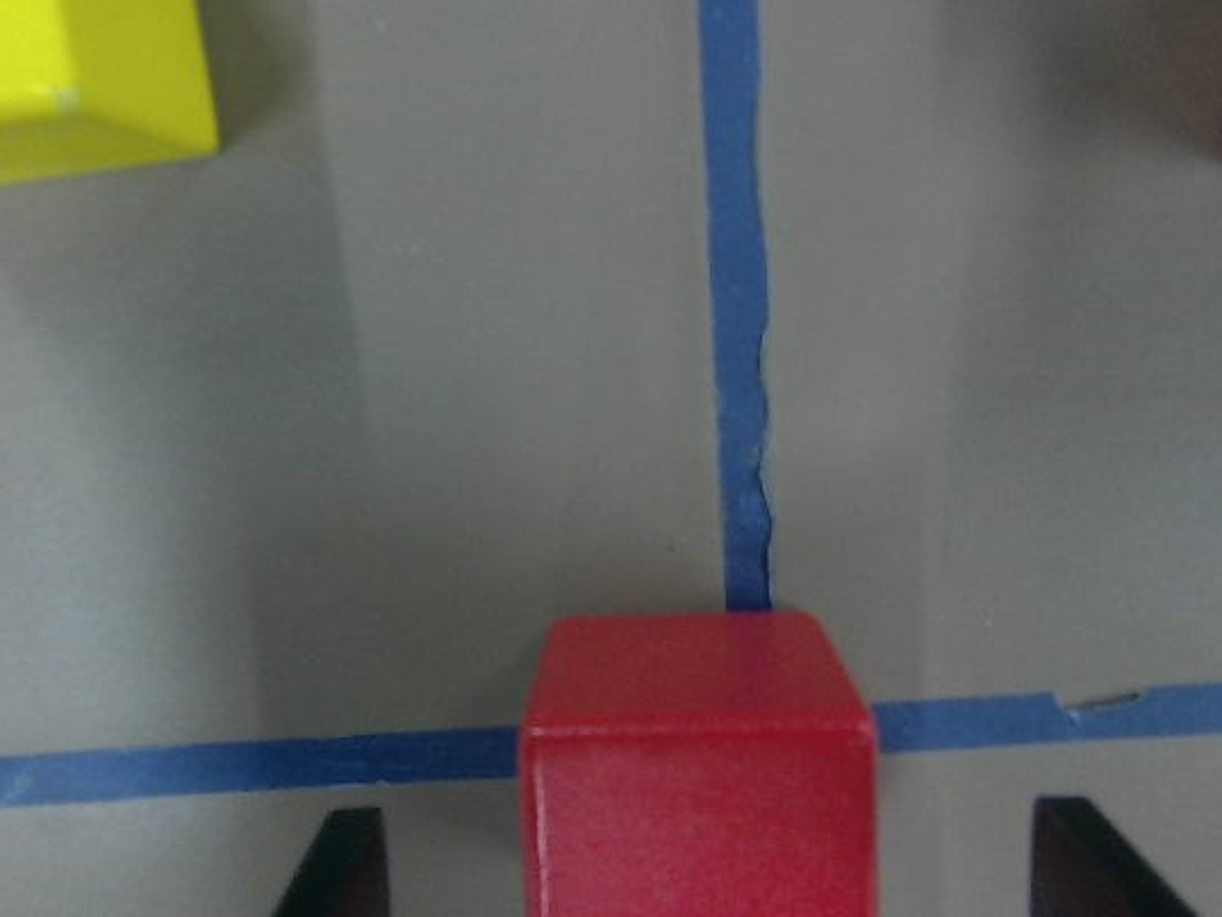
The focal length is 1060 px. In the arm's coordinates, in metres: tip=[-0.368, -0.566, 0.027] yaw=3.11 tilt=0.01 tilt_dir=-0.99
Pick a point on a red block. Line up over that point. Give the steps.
Red block: pixel (699, 749)
Spot straight below the gripper: (700, 826)
Error right in the image: about -0.001 m
Error up in the image: about 0.018 m
Image right, in the arm's axes = (cos(yaw), sin(yaw)) = (cos(3.11), sin(3.11)) = (-1.000, 0.032)
Image up, in the arm's axes = (-sin(yaw), cos(yaw)) = (-0.032, -1.000)
Move = error right * image right + error up * image up = -0.001 * (-1.000, 0.032) + 0.018 * (-0.032, -1.000) = (0.000, -0.018) m
Target = tip + move = (-0.368, -0.566) + (0.000, -0.018) = (-0.368, -0.584) m
Length of the move = sqrt(0.000^2 + (-0.018)^2) = 0.018 m
Already lined up (within 0.02 m)? 0.018 < 0.02, so yes
